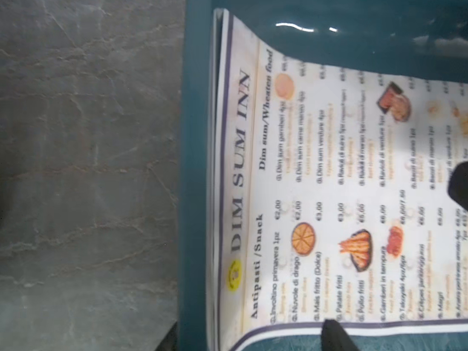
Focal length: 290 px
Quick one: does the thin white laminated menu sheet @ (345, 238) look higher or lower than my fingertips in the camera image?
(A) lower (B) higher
(B) higher
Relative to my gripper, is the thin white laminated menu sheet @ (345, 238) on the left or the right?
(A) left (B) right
(B) right
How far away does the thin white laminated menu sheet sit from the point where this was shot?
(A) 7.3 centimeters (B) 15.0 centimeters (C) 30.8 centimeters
(B) 15.0 centimeters
